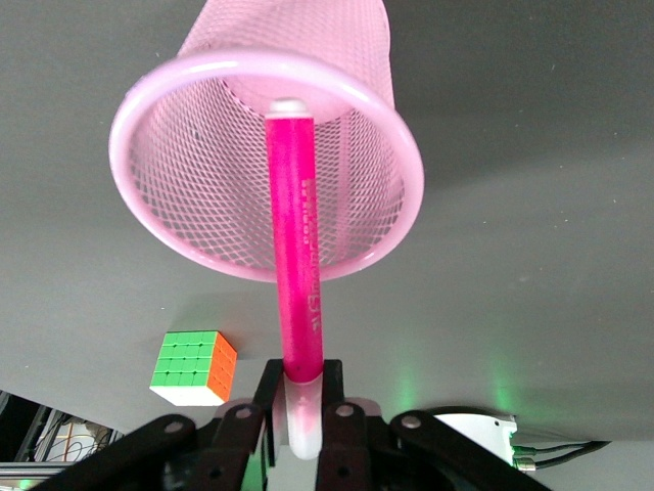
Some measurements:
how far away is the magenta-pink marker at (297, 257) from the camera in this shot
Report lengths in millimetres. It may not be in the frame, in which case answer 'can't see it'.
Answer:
~123 millimeters.
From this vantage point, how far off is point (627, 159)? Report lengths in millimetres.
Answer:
~216 millimeters.
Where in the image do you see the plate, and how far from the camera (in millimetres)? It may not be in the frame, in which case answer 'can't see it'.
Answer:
can't see it
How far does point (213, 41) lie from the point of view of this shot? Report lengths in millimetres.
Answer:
~94 millimeters.
